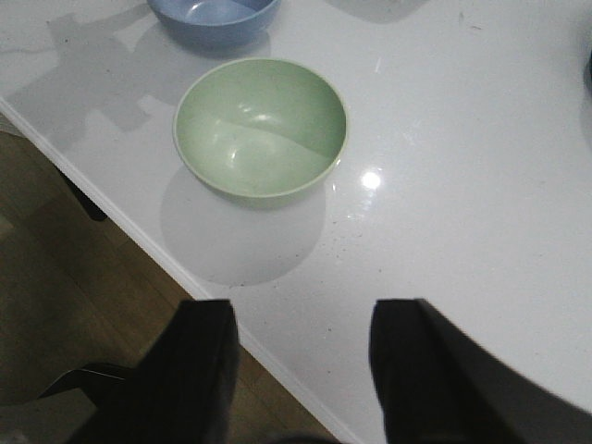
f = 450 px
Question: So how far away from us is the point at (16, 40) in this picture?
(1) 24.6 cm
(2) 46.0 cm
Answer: (2) 46.0 cm

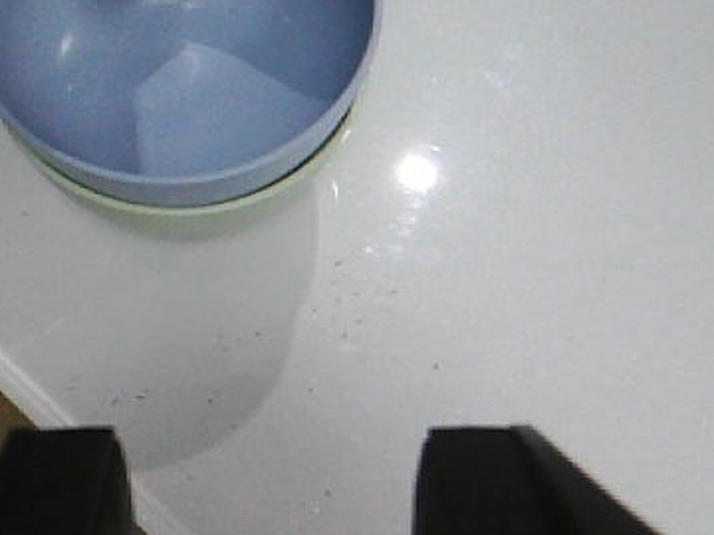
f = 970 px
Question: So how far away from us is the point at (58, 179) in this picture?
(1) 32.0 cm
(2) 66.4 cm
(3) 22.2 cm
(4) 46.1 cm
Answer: (1) 32.0 cm

